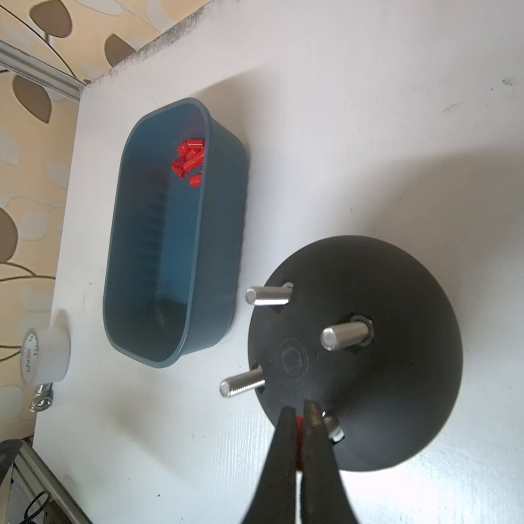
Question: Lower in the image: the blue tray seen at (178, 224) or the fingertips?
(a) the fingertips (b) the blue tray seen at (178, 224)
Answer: (a) the fingertips

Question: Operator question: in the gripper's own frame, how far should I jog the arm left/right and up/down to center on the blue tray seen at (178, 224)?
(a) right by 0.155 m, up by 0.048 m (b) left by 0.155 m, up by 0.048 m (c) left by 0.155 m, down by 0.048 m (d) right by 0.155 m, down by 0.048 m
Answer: (c) left by 0.155 m, down by 0.048 m

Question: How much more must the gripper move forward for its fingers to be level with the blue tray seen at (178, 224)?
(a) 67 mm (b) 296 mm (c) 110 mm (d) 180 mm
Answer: (b) 296 mm

